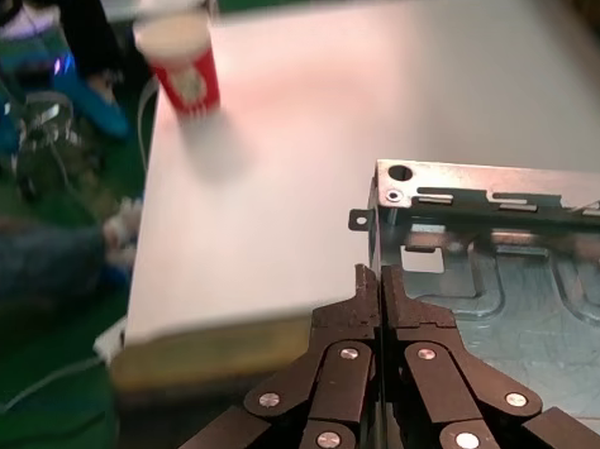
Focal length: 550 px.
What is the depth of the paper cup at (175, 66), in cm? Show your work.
Actual size ~ 6.2 cm
Endpoints: (153, 71), (212, 59)
Apparent size = sqrt((212 - 153)**2 + (71 - 59)**2) = 60 px
Depth = focal length * actual size / apparent size = 550 * 6.2 / 60 = 56.8 cm
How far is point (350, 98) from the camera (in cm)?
59.9
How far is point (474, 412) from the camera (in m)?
0.094
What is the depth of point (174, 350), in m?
0.377
